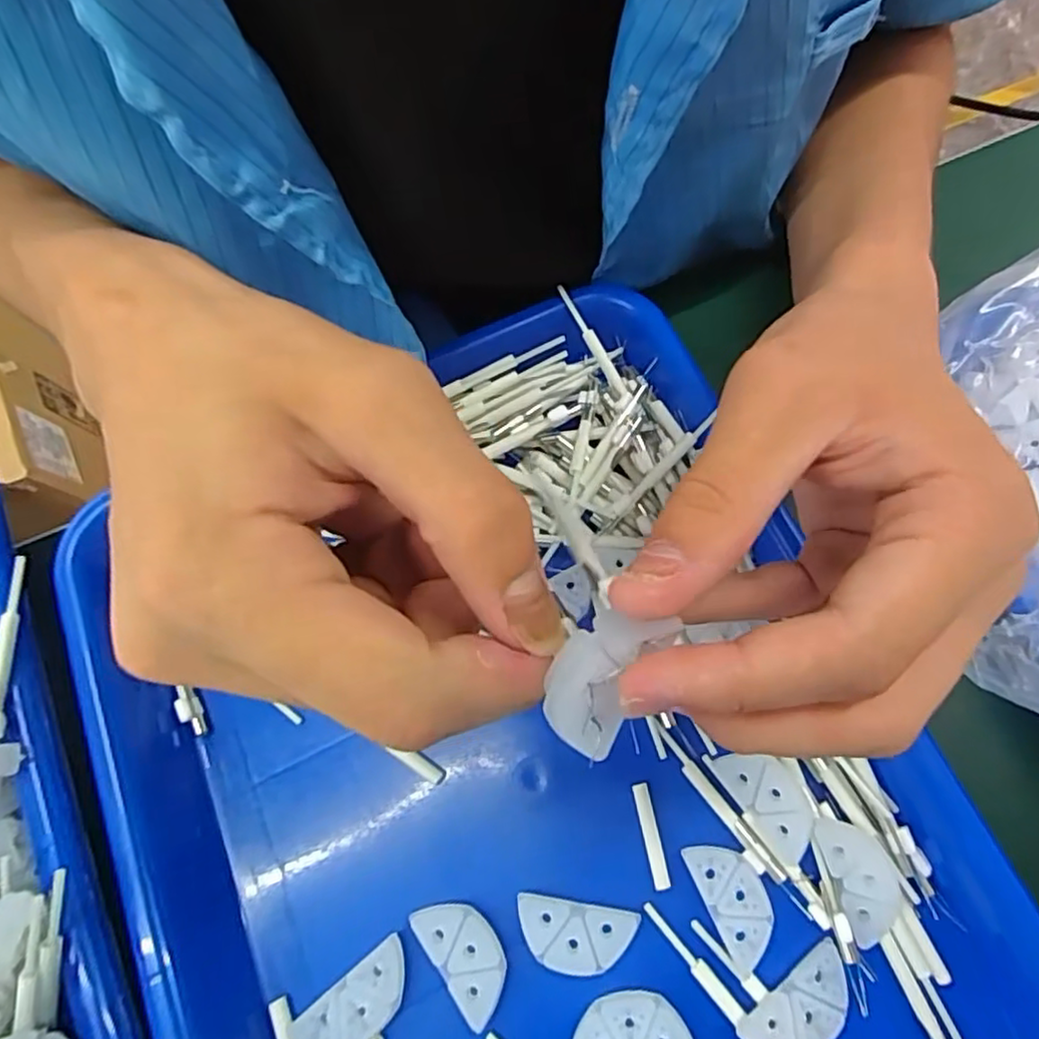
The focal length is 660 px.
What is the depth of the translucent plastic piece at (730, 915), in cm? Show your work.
Edge pixels: (694, 846), (752, 972)
Physical size ≈ 4.6 cm
Size in the image = √((752 - 694)² + (972 - 846)²) = 139 px
Distance from the camera = focal length · physical size / size in the image = 660 · 4.6 / 139 = 21.8 cm
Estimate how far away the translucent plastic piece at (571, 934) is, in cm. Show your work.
Edge pixels: (516, 904), (638, 927)
Physical size ≈ 4.0 cm
Size in the image = √((638 - 516)² + (927 - 904)²) = 124 px
Distance from the camera = focal length · physical size / size in the image = 660 · 4.0 / 124 = 21.3 cm
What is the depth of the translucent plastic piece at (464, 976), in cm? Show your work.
Edge pixels: (414, 911), (484, 1030)
Physical size ≈ 4.5 cm
Size in the image = √((484 - 414)² + (1030 - 911)²) = 138 px
Distance from the camera = focal length · physical size / size in the image = 660 · 4.5 / 138 = 21.5 cm
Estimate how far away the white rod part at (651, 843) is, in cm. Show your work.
Edge pixels: (639, 783), (664, 891)
Physical size ≈ 3.8 cm
Size in the image = √((664 - 639)² + (891 - 783)²) = 111 px
Distance from the camera = focal length · physical size / size in the image = 660 · 3.8 / 111 = 22.6 cm
